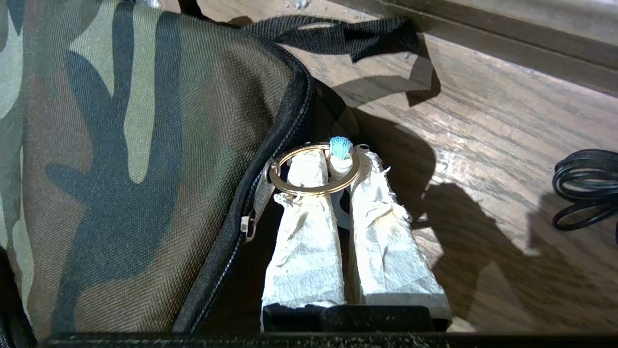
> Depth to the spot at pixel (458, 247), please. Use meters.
Somewhere near 0.243 metres.
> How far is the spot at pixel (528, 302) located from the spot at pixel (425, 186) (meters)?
Around 0.109 metres, point to point.
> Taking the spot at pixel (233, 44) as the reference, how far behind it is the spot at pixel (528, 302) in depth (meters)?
Estimated 0.068 metres.
